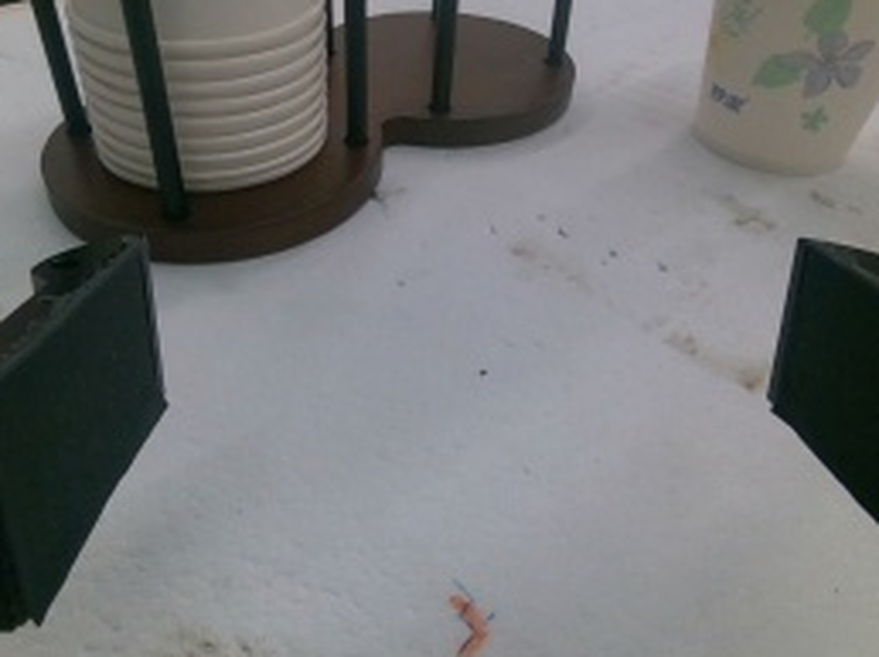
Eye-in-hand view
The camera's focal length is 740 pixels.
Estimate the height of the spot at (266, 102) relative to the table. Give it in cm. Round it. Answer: 4 cm.
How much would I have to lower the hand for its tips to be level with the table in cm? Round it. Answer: 5 cm.
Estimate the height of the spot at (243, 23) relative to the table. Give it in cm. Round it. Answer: 6 cm.
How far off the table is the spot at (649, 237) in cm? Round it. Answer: 0 cm.
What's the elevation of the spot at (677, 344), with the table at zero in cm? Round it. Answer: 0 cm.
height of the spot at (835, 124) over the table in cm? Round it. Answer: 2 cm.
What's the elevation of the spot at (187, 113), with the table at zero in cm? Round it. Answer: 4 cm.
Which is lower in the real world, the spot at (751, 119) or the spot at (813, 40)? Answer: The spot at (751, 119).
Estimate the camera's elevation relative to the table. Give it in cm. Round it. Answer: 13 cm.
